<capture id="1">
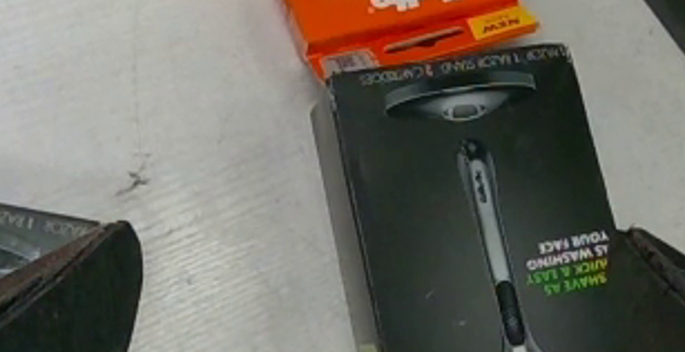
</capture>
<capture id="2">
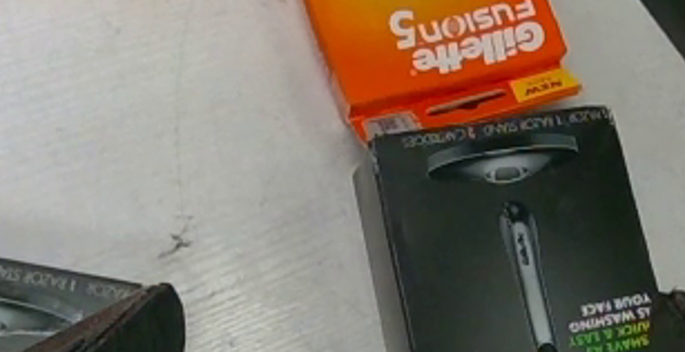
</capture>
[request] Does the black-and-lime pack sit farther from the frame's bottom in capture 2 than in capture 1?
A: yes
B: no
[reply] B
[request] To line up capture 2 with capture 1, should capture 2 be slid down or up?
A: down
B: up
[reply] B
